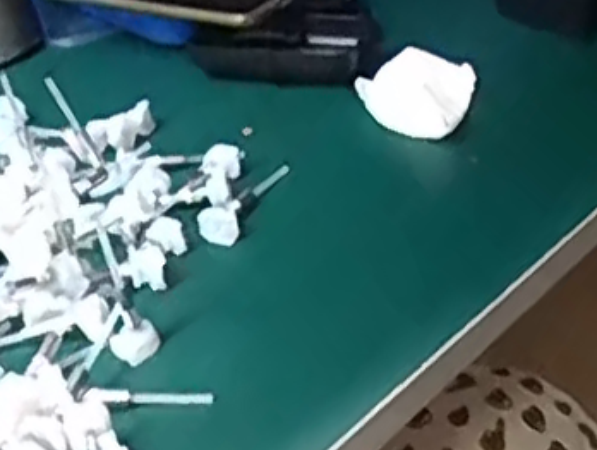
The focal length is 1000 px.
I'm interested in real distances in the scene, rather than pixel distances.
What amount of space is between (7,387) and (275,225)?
148 millimetres

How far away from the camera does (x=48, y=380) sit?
39.7cm

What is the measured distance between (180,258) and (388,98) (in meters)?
0.16

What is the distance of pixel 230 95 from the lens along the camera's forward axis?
590mm

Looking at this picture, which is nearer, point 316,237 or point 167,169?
point 316,237

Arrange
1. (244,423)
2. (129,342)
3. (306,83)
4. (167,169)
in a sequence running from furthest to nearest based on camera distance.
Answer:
(306,83)
(167,169)
(129,342)
(244,423)

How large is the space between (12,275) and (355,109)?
0.682 feet

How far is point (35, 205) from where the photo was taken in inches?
19.34

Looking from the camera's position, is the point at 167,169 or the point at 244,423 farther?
the point at 167,169

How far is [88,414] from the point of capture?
14.76 inches

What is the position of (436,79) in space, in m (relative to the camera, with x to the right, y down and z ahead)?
(0.077, -0.081, 0.555)

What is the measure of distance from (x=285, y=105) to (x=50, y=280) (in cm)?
19.0

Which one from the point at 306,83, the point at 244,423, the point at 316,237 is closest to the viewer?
the point at 244,423

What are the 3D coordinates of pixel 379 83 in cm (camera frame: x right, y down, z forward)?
(4.5, -7.9, 55.5)

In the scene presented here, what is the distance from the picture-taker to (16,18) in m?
0.68

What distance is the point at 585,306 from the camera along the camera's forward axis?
153.1cm

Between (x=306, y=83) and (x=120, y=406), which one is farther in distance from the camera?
(x=306, y=83)

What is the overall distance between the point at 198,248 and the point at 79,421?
0.406 feet

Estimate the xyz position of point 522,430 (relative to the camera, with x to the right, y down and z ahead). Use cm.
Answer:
(12.6, 11.6, 55.9)

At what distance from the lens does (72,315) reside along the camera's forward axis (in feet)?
1.41

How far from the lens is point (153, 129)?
57.0 centimetres

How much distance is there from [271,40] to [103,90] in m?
0.11

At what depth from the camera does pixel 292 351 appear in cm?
40.9
